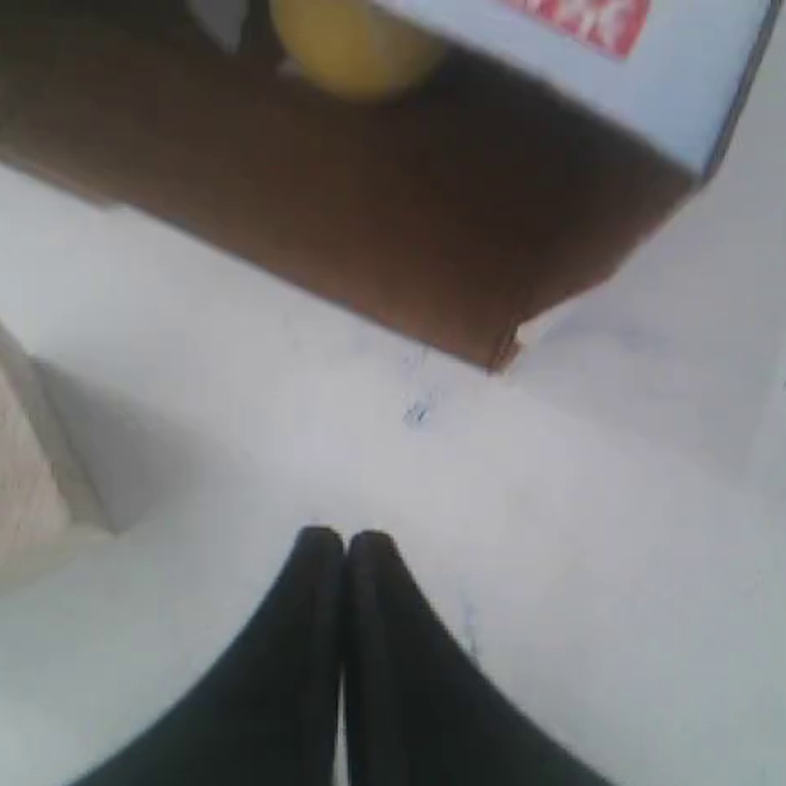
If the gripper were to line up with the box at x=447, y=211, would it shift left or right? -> Right.
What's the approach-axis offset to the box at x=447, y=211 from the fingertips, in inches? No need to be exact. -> 6 in.
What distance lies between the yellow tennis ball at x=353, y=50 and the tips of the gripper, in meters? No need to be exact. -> 0.17 m.
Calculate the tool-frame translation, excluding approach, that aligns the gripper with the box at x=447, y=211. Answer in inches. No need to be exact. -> 1 in right, 1 in up.
